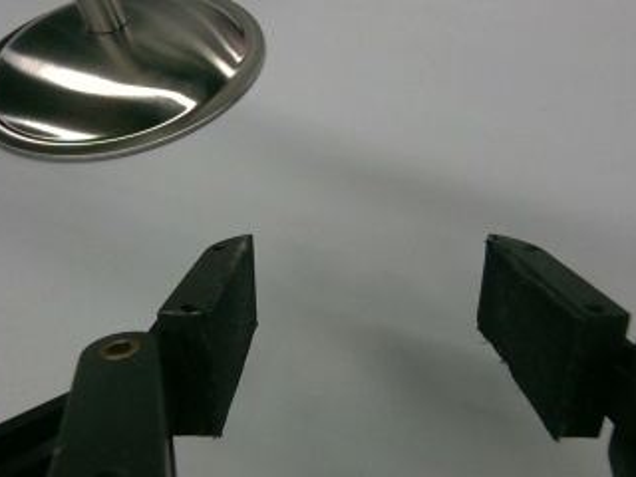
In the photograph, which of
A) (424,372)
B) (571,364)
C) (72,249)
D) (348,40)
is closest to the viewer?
(571,364)

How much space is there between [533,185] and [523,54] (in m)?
0.09

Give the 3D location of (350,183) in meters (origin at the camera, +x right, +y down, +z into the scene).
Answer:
(0.013, -0.021, 0.165)

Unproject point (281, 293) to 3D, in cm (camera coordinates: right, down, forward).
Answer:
(-1.2, 1.8, 14.1)

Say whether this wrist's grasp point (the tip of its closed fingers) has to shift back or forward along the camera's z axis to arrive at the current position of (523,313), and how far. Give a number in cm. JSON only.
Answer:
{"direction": "back", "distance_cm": 3.3}

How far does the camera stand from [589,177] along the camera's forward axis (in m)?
0.16

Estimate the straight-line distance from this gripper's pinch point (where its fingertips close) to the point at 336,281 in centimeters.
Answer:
3.1

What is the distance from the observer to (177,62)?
20.5 cm

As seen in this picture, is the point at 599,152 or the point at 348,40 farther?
the point at 348,40

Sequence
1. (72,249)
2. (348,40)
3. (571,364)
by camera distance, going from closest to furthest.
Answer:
(571,364), (72,249), (348,40)

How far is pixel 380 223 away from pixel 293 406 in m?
0.07

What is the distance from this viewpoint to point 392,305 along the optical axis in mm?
136

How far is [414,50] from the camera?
21.3cm

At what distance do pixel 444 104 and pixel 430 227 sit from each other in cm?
6.9

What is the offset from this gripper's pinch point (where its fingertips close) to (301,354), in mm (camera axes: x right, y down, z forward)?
(-17, 28, 17)

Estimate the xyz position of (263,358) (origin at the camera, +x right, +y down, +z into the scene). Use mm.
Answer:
(-16, 36, 129)

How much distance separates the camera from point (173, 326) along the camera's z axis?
0.07m

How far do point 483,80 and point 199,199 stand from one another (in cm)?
13.9

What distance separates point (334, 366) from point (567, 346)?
72 mm

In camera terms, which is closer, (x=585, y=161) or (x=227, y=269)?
(x=227, y=269)

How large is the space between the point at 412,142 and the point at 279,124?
5.7 cm

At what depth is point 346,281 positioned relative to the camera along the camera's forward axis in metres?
0.14

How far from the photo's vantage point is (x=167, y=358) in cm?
6.6

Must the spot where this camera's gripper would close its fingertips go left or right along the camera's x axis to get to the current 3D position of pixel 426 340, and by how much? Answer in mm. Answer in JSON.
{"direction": "right", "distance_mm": 20}

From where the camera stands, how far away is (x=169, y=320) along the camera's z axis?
0.216 ft

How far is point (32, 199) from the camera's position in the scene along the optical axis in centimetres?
17.1
